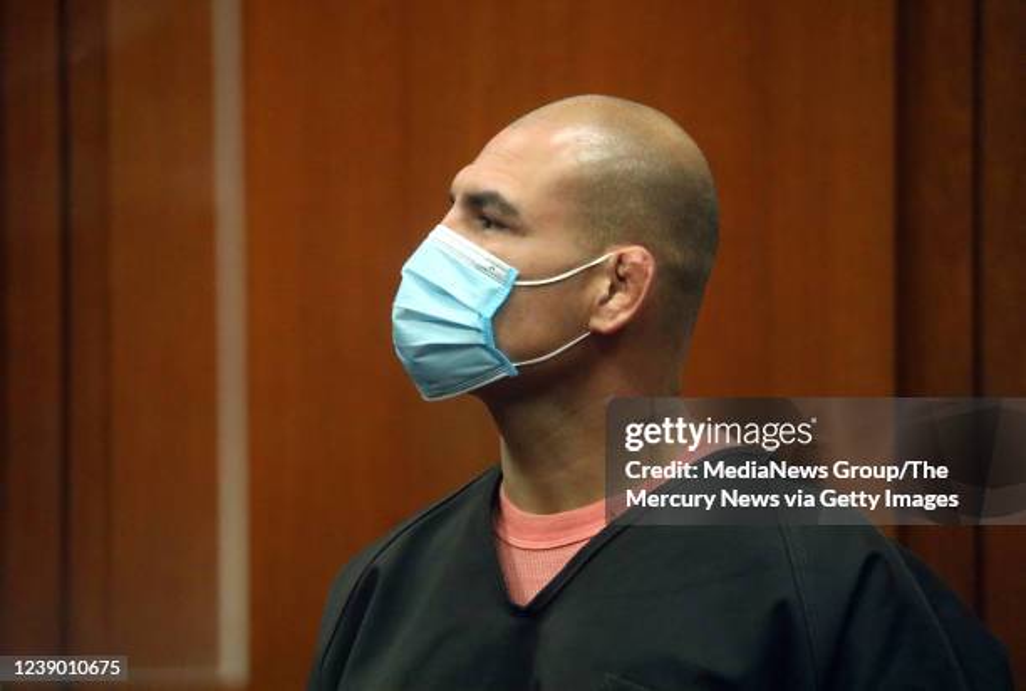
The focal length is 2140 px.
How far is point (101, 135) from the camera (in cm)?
192.0
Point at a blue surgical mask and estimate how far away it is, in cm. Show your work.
Position in the image: (458, 316)
Edge pixels: (433, 400), (478, 245)
Size in the image = √((478 - 433)² + (400 - 245)²) = 161 px
Physical size ≈ 12.3 cm
Depth = focal length × physical size / size in the image = 2140 × 12.3 / 161 = 163.5 cm
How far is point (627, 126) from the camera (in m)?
1.626
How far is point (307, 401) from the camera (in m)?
1.899
